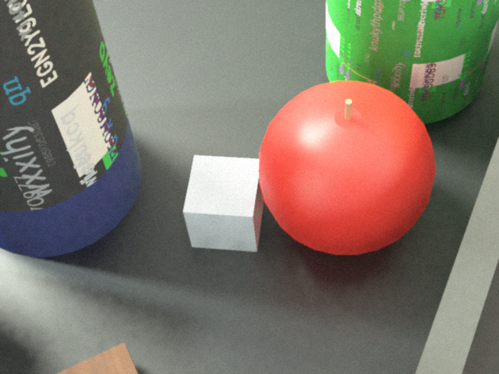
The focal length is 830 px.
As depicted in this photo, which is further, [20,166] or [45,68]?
[20,166]

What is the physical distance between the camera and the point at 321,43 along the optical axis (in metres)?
0.46

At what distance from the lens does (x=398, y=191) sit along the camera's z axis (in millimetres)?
335

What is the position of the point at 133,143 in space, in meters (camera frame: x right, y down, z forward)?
(-0.056, -0.021, 0.401)

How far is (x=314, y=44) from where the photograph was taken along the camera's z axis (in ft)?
1.50

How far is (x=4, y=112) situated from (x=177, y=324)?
123 millimetres

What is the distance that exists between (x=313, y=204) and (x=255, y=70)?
0.446 feet

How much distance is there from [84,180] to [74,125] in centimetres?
3.4

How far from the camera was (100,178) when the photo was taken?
369 mm

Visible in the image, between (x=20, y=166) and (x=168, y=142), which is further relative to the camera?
(x=168, y=142)

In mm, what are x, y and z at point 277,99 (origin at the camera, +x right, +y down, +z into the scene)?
(15, -46, 438)

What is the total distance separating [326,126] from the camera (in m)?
0.34

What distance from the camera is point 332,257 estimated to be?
1.256ft

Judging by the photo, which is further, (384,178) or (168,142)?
(168,142)

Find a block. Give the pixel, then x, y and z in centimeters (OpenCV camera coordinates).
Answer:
(224, 203), at (-1.1, 0.7, 36.6)

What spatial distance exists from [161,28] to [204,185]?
0.453 ft

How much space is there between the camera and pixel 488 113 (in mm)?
423

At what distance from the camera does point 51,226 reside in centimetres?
37.3
